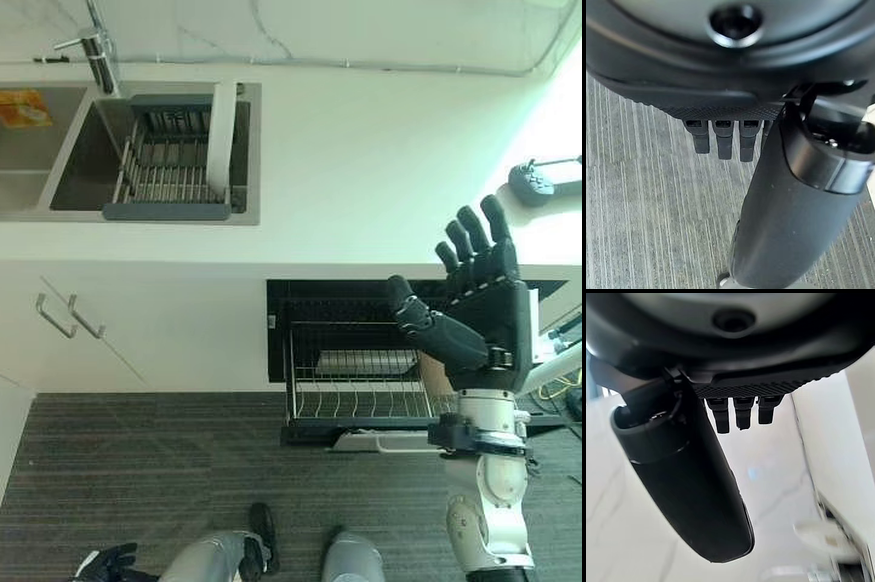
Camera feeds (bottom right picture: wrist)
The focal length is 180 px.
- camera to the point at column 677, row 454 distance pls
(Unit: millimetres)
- 63 mm.
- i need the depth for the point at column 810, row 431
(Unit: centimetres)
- 57.1 cm.
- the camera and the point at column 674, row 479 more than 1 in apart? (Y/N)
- Y.
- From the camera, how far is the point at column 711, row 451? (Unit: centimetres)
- 7.0 cm.
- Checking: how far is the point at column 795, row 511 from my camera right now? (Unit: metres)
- 0.736 m.
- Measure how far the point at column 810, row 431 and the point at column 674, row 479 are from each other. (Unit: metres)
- 0.570 m.
